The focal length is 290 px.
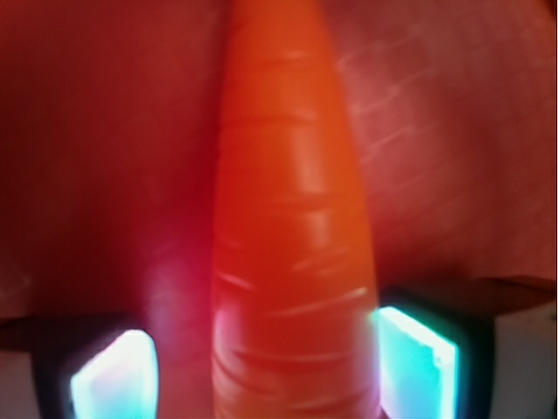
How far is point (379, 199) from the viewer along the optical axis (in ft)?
0.249

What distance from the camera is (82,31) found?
5.8 centimetres

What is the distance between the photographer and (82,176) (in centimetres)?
6.6

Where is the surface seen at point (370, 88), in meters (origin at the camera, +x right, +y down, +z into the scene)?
(0.026, -0.030, 0.069)

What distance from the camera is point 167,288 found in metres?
0.075

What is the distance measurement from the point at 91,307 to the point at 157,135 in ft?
0.162

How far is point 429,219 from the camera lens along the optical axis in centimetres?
7.9

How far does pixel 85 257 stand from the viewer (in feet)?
0.233

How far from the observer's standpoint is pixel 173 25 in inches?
2.35

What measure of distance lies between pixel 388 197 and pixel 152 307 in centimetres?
7.0

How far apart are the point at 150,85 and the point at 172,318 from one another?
5.9 centimetres

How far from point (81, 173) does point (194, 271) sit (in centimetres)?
3.6

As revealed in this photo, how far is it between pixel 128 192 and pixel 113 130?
15mm

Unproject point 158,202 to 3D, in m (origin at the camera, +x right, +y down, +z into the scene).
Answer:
(-0.026, -0.003, 0.069)

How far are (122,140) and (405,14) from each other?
0.241 ft

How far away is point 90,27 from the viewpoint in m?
0.058

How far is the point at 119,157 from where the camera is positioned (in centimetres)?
6.6

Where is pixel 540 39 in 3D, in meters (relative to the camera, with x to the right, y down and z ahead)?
(0.077, -0.049, 0.068)
